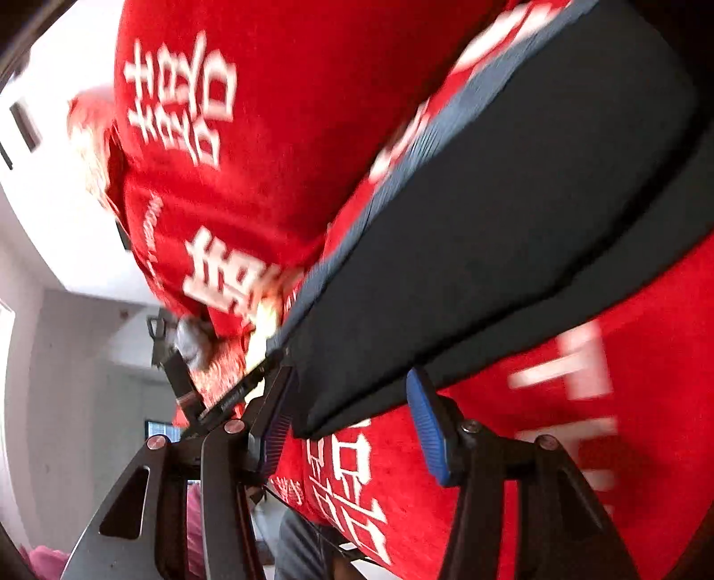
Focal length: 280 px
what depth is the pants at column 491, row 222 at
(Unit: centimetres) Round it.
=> Approx. 12 centimetres
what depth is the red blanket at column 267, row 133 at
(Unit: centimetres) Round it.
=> Approx. 31 centimetres
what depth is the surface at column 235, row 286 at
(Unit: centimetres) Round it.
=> Approx. 71 centimetres
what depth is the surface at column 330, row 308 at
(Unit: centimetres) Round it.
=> Approx. 32 centimetres
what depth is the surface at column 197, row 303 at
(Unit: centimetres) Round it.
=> Approx. 89 centimetres
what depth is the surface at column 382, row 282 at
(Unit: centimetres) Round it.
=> Approx. 22 centimetres
